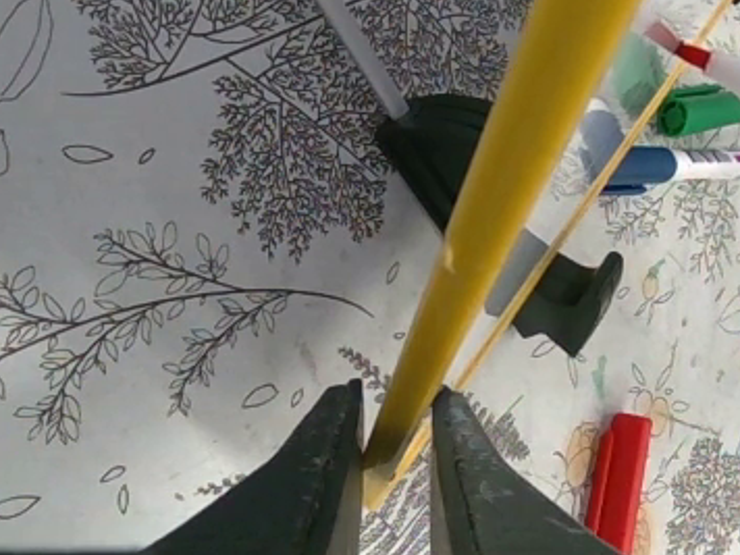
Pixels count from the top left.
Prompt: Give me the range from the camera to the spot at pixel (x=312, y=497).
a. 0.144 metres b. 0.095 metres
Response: b

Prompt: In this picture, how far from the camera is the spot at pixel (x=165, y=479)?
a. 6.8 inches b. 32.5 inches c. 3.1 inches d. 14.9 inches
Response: a

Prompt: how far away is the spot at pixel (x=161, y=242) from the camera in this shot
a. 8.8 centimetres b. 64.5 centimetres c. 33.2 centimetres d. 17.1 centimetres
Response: d

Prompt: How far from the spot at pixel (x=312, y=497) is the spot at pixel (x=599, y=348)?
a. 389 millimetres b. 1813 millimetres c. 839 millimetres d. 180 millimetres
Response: d

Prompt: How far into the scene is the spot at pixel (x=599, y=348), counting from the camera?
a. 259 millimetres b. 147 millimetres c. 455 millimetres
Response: a

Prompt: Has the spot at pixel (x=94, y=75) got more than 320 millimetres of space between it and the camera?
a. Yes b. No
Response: b

